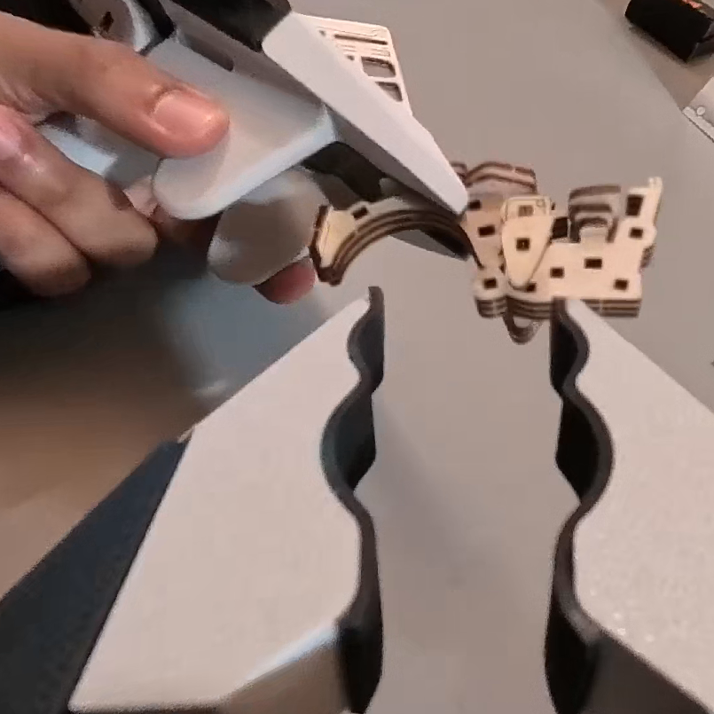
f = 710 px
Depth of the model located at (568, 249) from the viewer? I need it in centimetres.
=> Roughly 16.4 centimetres.
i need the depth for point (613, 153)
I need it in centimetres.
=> Roughly 35.6 centimetres.
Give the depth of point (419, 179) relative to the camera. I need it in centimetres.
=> Roughly 17.8 centimetres.
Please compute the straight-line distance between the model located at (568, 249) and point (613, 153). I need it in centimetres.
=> Roughly 22.5 centimetres.
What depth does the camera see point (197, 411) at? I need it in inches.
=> Roughly 9.4 inches.
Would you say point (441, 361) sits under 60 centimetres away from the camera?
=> Yes.
